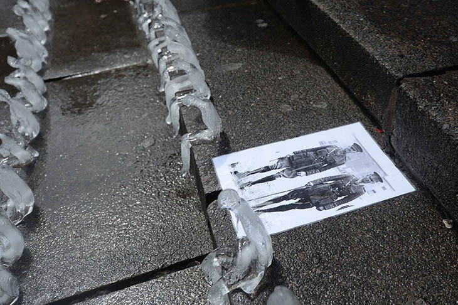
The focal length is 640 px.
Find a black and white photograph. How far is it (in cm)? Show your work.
Position in the image: (312, 177)
Opposite edges: (222, 184), (397, 169)
Apparent size = sqrt((397 - 222)^2 + (184 - 169)^2) = 176 px
Physical size ≈ 29.0 cm
Distance = focal length * physical size / apparent size = 640 * 29.0 / 176 = 105.5 cm
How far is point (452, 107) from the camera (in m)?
0.99
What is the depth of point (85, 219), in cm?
108.1
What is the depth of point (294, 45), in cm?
138.4
